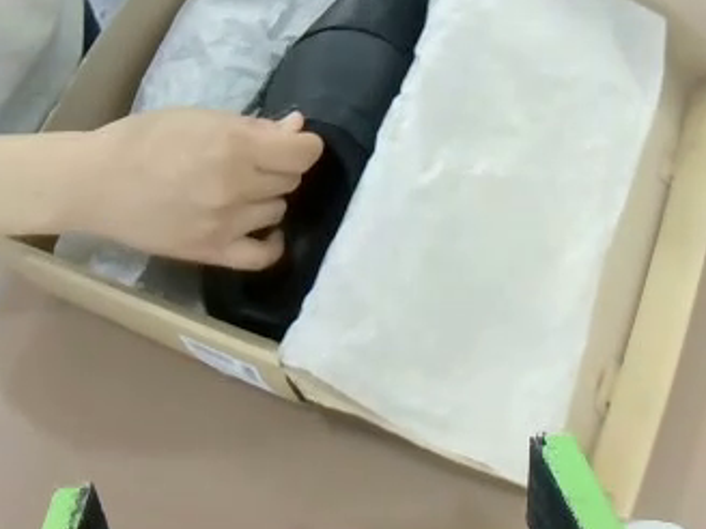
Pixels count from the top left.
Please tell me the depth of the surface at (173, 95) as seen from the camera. 48.6 cm
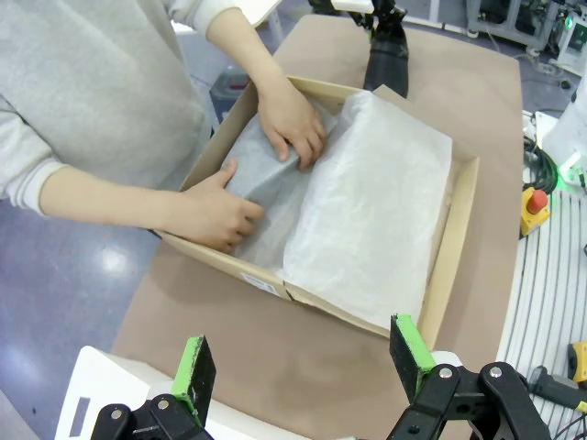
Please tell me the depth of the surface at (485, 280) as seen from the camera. 46.3 cm
